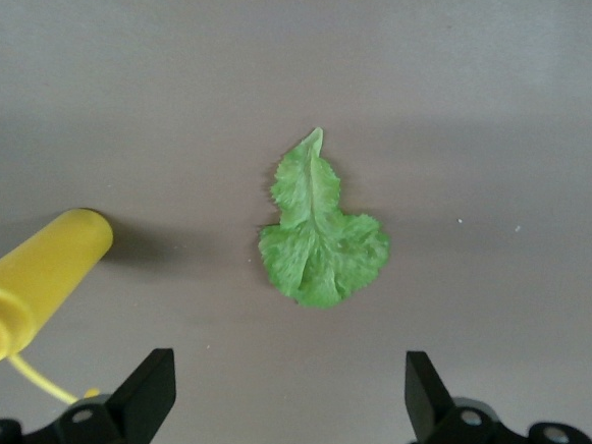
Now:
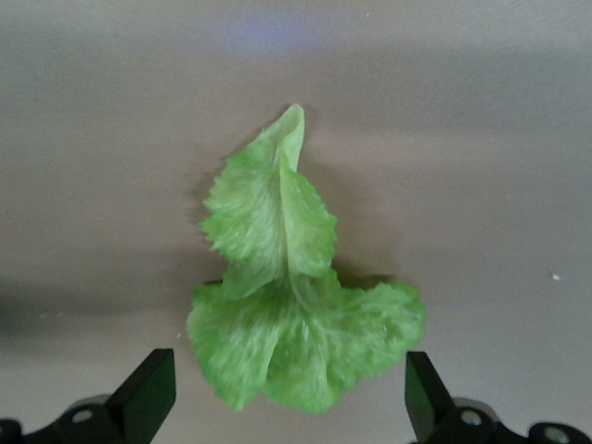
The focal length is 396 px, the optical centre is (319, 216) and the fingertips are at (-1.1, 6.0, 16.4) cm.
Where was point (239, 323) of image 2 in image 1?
[288, 244]
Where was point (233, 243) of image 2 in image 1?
[286, 199]
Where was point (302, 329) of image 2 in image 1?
[320, 252]
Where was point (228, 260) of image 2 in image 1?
[282, 209]
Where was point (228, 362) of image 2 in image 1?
[283, 265]
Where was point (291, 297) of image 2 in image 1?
[315, 230]
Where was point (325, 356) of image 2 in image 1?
[333, 269]
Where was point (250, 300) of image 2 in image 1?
[293, 231]
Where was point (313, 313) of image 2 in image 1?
[326, 240]
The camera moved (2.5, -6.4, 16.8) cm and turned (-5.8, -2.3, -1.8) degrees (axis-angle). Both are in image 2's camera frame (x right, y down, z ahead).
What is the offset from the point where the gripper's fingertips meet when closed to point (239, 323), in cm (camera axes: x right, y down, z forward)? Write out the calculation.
Match in image 1: (288, 244)
Lens distortion: small
Without the rotation = (288, 244) rotated by (5.8, 2.3, 1.8) degrees = (304, 203)
Parallax in y = 203 − 323 = -120 px
Pixels from centre = 203 − 216 = -13 px
Depth = (focal length × move down − pixels from centre × move ahead) ÷ parallax = (396 × (-6.4) − (-13) × 16.8) ÷ (-120) = (-2534.4 − (-218.4)) ÷ (-120) = -2316 ÷ (-120) = 19.3 cm
Right of the camera = (x − centre x) × depth ÷ focal length = (239 − 319) × 19.3 ÷ 396 = -3.9 cm
Down from the camera = (y − centre y) × depth ÷ focal length = (323 − 216) × 19.3 ÷ 396 = 5.2 cm
From the fingertips = (right, down, depth) − fingertips = (-3.9, 5.2, 19.3) − (-1.1, 6.0, 16.4) = (-2.8, -0.8, 2.9) cm
Would closing now pinch that exact spot? no
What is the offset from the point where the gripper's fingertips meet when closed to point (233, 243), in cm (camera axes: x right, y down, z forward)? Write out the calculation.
Match in image 1: (286, 199)
Lens distortion: small
Without the rotation = (286, 199) rotated by (5.8, 2.3, 1.8) degrees = (303, 158)
Parallax in y = 158 − 243 = -85 px
Pixels from centre = 158 − 216 = -58 px
Depth = (focal length × move down − pixels from centre × move ahead) ÷ parallax = (396 × (-6.4) − (-58) × 16.8) ÷ (-85) = (-2534.4 − (-974.4)) ÷ (-85) = -1560 ÷ (-85) = 18.4 cm
Right of the camera = (x − centre x) × depth ÷ focal length = (233 − 319) × 18.4 ÷ 396 = -4.0 cm
Down from the camera = (y − centre y) × depth ÷ focal length = (243 − 216) × 18.4 ÷ 396 = 1.3 cm
From the fingertips = (right, down, depth) − fingertips = (-4.0, 1.3, 18.4) − (-1.1, 6.0, 16.4) = (-2.9, -4.7, 2.0) cm
Would closing now pinch that exact spot? no
